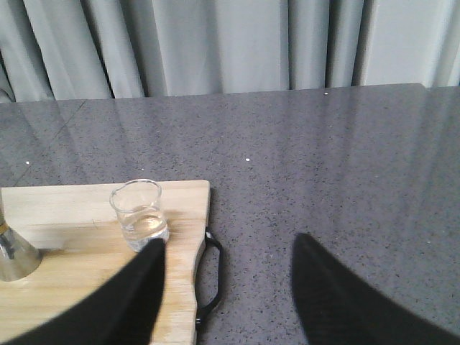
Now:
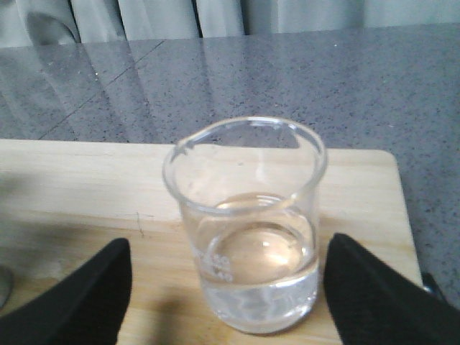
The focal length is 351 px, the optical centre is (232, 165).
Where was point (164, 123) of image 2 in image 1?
[96, 169]
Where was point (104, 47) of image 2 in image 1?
[38, 107]
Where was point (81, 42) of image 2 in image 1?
[16, 101]
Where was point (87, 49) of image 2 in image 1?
[24, 109]
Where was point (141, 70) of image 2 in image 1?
[73, 129]
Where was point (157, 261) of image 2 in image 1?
[106, 236]
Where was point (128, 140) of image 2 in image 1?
[75, 181]
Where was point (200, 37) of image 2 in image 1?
[113, 97]
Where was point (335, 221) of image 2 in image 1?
[179, 212]
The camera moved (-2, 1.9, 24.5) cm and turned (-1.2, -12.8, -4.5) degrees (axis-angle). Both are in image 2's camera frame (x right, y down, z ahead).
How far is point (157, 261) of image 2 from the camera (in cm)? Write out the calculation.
Match in image 1: (106, 236)
Lens distortion: small
Corrected for the turn = (106, 236) rotated by (1.2, 12.8, 4.5) degrees = (185, 218)
Shift in y = 218 - 261 = -43 px
Pixels from centre = 218 - 165 = 53 px
Depth = (focal length × move down - pixels from centre × move ahead) / shift = (351 × 1.9 - 53 × 24.5) / (-43) = (666.9 - 1298.5) / (-43) = -631.6 / (-43) = 14.7 cm
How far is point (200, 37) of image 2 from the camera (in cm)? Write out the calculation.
Match in image 1: (113, 97)
Lens distortion: small
Corrected for the turn = (113, 97) rotated by (1.2, 12.8, 4.5) degrees = (201, 87)
Shift in y = 87 - 37 = 50 px
Pixels from centre = 87 - 165 = -78 px
Depth = (focal length × move down - pixels from centre × move ahead) / shift = (351 × 1.9 - (-78) × 24.5) / 50 = (666.9 - (-1911)) / 50 = 2577.9 / 50 = 51.6 cm
